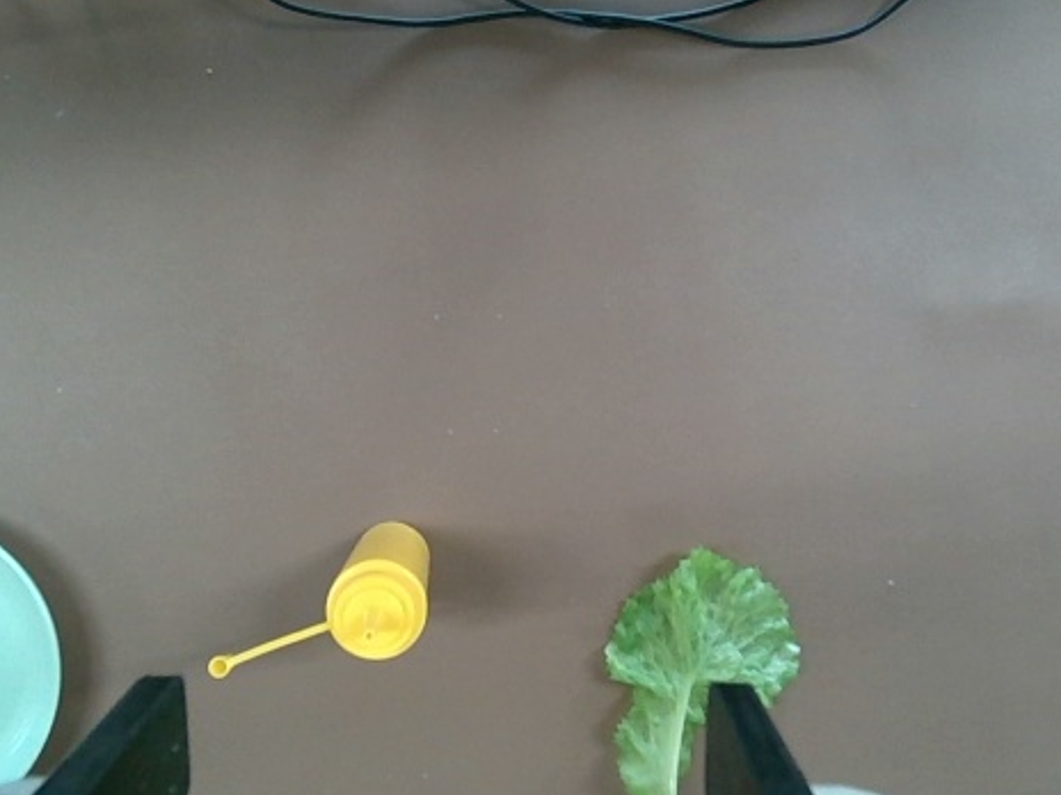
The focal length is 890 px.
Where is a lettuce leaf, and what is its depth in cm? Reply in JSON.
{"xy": [707, 622], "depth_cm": 55.8}
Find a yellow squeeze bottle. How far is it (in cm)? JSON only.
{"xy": [378, 595], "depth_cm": 41.2}
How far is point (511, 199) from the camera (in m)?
0.571
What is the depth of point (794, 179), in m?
0.583
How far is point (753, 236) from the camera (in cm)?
58.0
